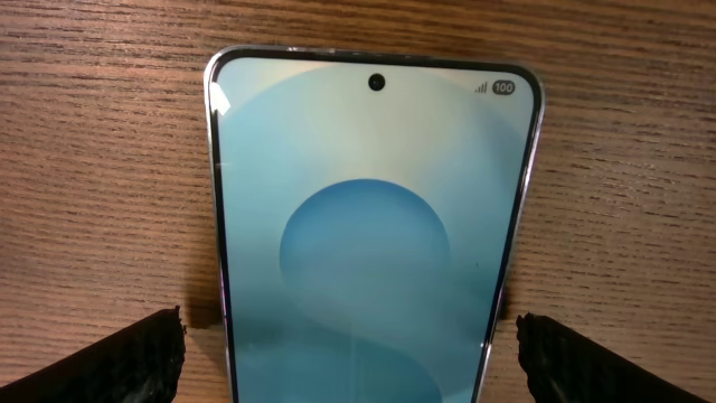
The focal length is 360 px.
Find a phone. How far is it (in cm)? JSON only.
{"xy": [371, 146], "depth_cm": 8.4}
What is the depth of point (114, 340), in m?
0.073
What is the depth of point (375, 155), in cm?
8.5
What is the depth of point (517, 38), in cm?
8.1
